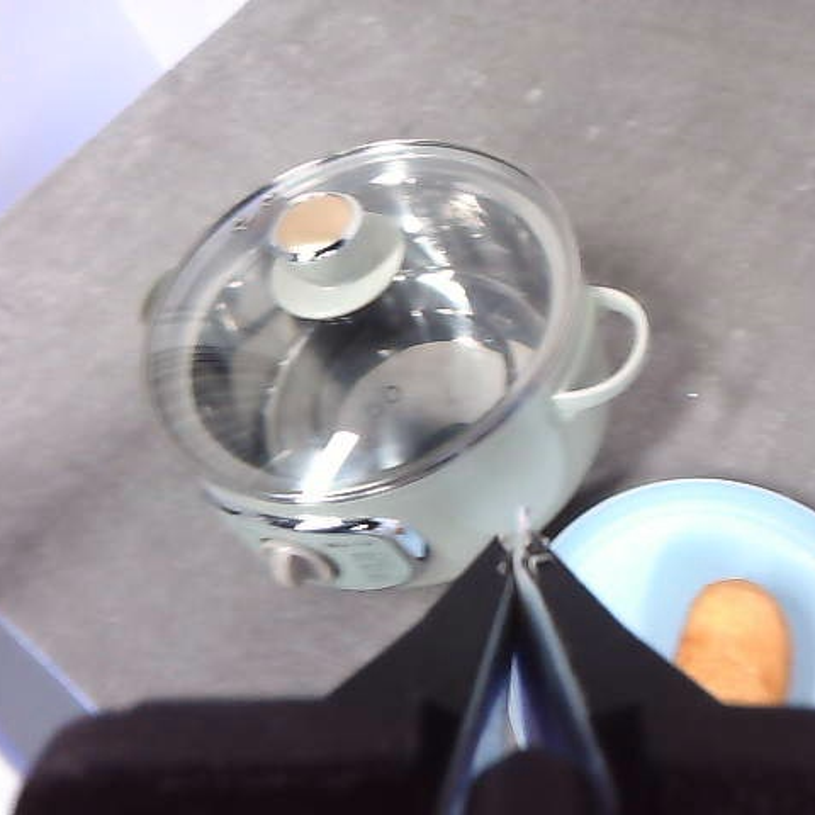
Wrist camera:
Does the lid at (347, 360) measure less than 0.34 m from side to side?
=> Yes.
I need to know which is nearer the camera, the plate at (652, 544) or the lid at (347, 360).
=> The plate.
